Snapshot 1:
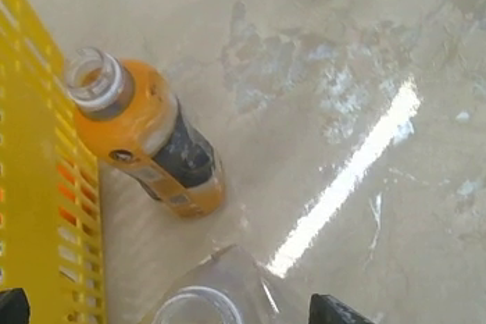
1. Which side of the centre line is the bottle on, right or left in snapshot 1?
left
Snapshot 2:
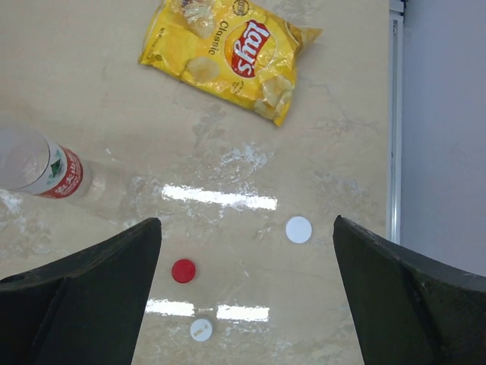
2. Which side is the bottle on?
left
